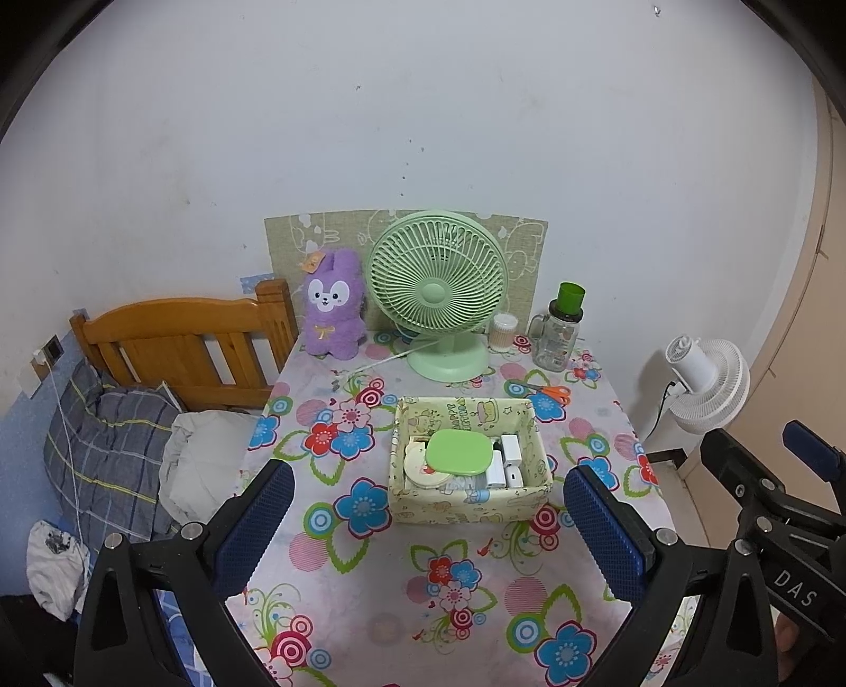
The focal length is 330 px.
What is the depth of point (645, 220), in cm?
57.2
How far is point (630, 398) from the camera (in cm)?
95.1
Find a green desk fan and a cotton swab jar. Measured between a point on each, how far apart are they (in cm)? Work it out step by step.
Green desk fan: at (438, 295), depth ≈ 46.8 cm
Cotton swab jar: at (503, 332), depth ≈ 68.1 cm
Offset in the image plane ≈ 14.9 cm
Depth offset = 68.1 - 46.8 = 21.3 cm
Distance = √(offset in the image plane² + depth offset²) = √(14.9² + 21.3²) = 26.0 cm
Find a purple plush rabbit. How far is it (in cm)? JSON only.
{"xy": [334, 306], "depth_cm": 61.7}
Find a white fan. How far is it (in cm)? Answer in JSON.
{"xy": [706, 382], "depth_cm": 63.5}
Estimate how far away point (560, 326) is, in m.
0.600
